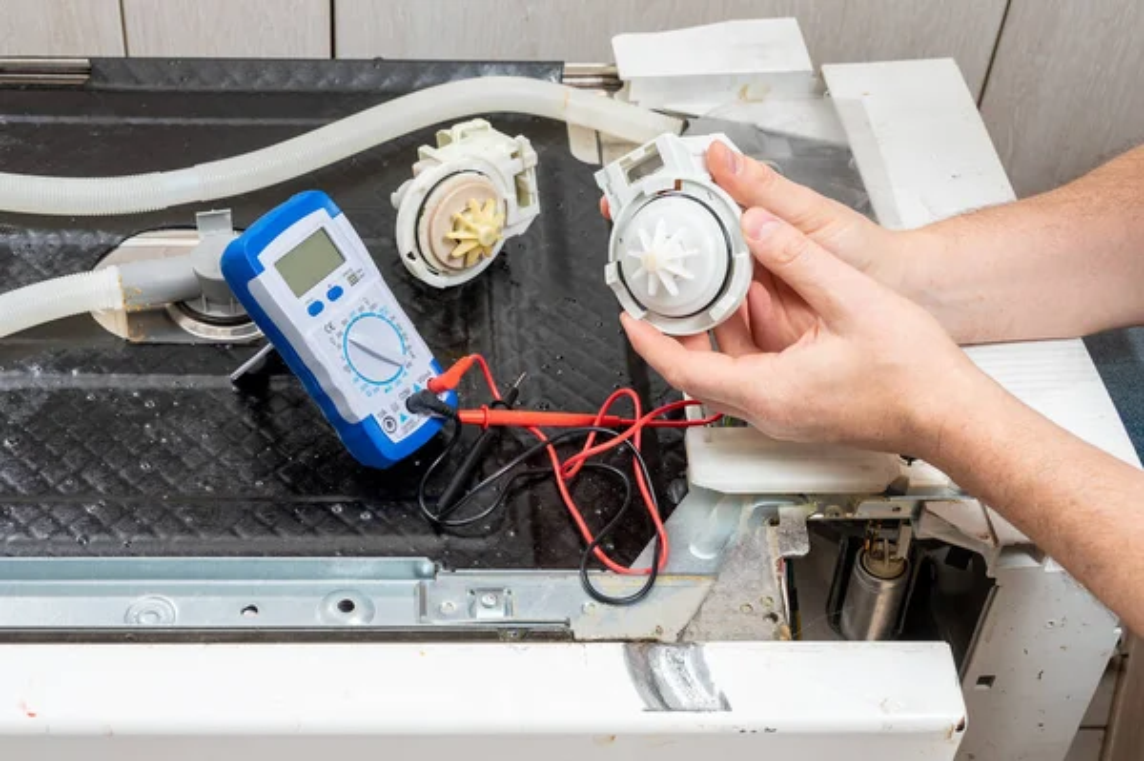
between the white plastic panel seen at x=921, y=189 and the digital multimeter seen at x=336, y=325 which is further from camera
[A] the white plastic panel
[B] the digital multimeter

A

between point x=464, y=262 and point x=681, y=245 which is further from camera
[A] point x=464, y=262
[B] point x=681, y=245

A

How far is the white pump housing seen at x=674, y=237 from me, looking through this camera?
[A] 104.6cm
[B] 57.9cm
[C] 189.1cm
[D] 341.9cm

A

what depth is the multimeter rotary dial seen at x=374, y=348 at
[A] 110.6cm
[B] 50.8cm

A

What's the camera depth reading for point x=368, y=338?
[A] 160.1cm
[B] 110.6cm
[C] 335.4cm
[D] 231.7cm

B

Point x=182, y=548 is how far from the camera?
[A] 106.8cm
[B] 227.5cm

A

